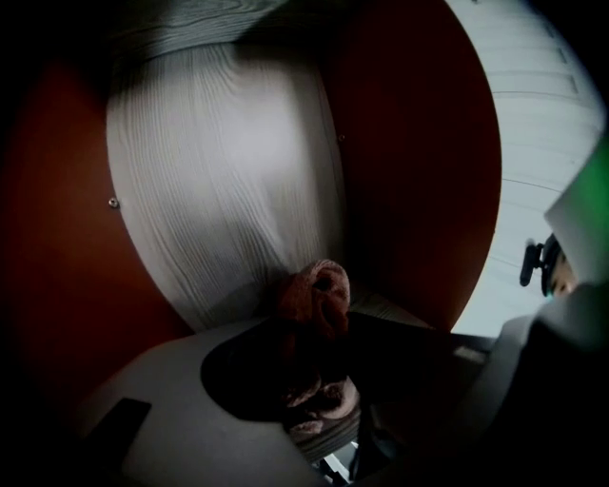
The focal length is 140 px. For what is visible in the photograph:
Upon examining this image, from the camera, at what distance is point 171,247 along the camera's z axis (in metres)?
0.09

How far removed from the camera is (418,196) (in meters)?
0.08

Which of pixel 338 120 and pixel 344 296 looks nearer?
pixel 344 296

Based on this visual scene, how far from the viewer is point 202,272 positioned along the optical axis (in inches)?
4.11

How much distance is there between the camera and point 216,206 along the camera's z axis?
0.322 feet

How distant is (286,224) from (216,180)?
69 mm

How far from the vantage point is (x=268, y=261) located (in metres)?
0.13

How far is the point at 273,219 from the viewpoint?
0.12 metres

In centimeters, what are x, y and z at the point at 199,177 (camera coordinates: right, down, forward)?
(-7.9, -4.9, 8.7)

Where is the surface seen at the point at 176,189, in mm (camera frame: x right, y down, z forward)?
(-95, -39, 81)

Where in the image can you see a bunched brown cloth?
(316, 286)

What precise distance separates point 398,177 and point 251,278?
147 millimetres

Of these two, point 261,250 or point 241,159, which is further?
point 261,250

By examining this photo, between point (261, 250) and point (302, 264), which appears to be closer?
point (261, 250)

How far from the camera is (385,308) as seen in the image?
0.14 meters

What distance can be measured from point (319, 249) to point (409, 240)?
86 millimetres

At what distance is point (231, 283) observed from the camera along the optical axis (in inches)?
4.68

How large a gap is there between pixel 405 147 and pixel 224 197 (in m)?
0.14
